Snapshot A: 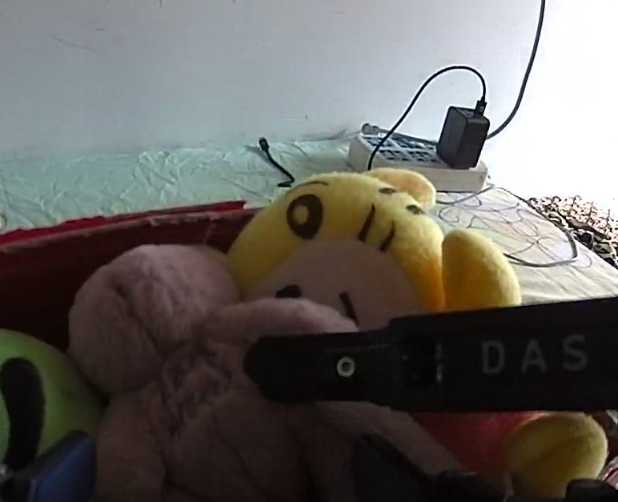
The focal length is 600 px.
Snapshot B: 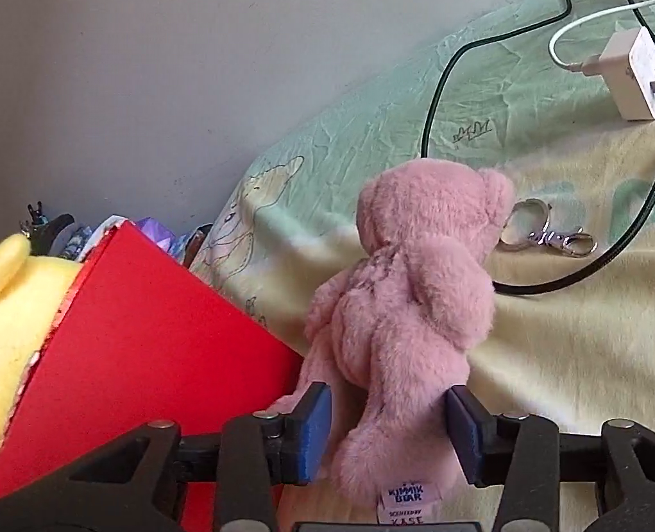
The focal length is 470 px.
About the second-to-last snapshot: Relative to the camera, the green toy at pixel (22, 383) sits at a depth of 4.6 inches.
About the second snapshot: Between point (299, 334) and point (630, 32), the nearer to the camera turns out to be point (630, 32).
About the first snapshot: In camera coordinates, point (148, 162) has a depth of 24.0 inches.
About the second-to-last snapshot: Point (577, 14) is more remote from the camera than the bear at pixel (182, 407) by 30.7 inches.
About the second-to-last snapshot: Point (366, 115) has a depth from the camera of 31.2 inches.
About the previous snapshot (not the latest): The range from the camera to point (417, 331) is 4.0 inches.
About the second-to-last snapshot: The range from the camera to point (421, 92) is 32.5 inches.
